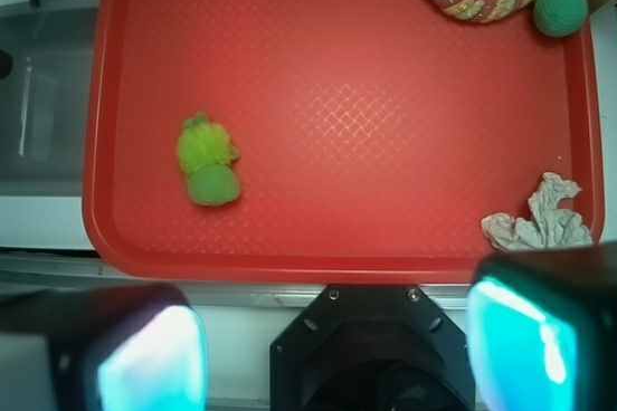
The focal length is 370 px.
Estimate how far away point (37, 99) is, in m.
0.30
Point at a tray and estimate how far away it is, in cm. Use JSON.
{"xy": [337, 263], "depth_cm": 28.4}
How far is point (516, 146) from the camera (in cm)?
30.3
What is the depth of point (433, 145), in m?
0.30
